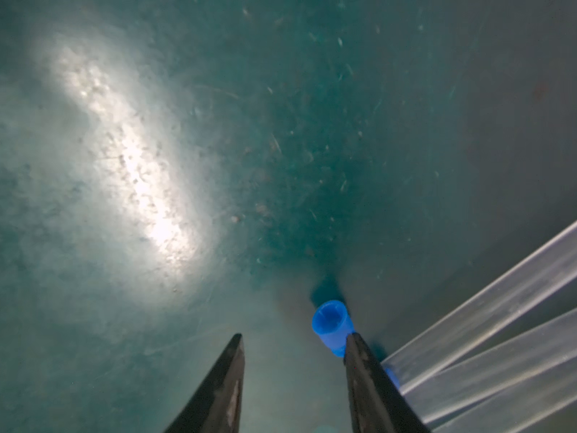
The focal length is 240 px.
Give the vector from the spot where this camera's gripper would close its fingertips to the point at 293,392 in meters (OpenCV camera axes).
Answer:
(0.000, 0.038, 0.034)

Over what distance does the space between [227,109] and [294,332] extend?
98mm

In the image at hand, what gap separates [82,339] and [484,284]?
193 millimetres

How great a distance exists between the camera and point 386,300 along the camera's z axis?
0.113 meters

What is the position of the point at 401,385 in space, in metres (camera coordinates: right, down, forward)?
(0.059, 0.083, 0.129)

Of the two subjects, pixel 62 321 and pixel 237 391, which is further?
pixel 62 321

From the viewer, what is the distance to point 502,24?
8.1 cm

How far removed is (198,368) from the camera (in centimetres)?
12.6

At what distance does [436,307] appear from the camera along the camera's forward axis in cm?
11.5

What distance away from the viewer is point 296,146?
0.093 m

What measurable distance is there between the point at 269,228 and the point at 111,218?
6.6 centimetres

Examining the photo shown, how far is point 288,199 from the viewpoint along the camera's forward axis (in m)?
0.100

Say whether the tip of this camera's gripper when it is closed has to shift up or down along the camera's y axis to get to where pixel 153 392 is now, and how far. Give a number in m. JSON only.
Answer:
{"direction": "down", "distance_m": 0.038}

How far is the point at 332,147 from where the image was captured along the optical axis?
0.094m

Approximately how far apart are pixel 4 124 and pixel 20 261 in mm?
55

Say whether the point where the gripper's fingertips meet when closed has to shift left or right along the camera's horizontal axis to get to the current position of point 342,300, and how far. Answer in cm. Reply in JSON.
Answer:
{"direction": "right", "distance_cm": 2.3}

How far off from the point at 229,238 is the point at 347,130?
0.063 m

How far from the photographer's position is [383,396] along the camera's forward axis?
0.065 metres

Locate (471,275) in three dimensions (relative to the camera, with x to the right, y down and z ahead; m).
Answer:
(0.083, 0.025, 0.109)

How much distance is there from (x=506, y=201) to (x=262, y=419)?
0.515 feet

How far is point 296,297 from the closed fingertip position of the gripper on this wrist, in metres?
0.022

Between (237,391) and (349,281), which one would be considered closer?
(237,391)

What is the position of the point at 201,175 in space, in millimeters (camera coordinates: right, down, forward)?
(-35, -15, 97)

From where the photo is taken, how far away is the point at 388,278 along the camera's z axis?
110 millimetres

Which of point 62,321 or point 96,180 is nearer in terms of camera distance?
point 96,180
